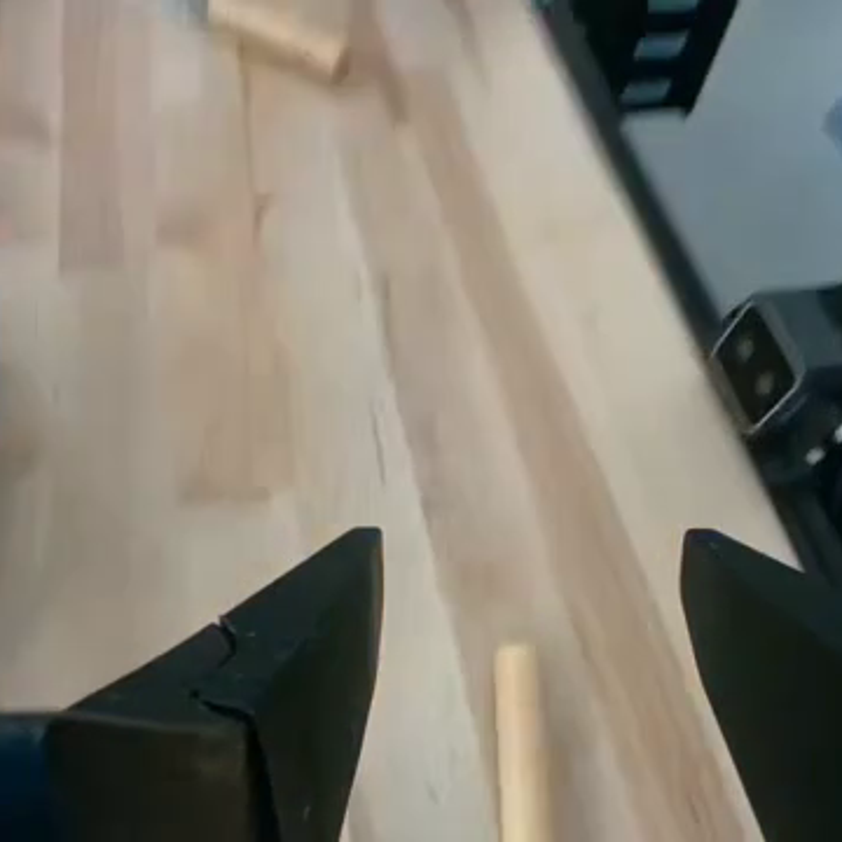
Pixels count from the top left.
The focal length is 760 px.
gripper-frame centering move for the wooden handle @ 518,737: Right 0.6 centimetres, down 12.1 centimetres.
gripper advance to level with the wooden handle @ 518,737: 9.8 centimetres.
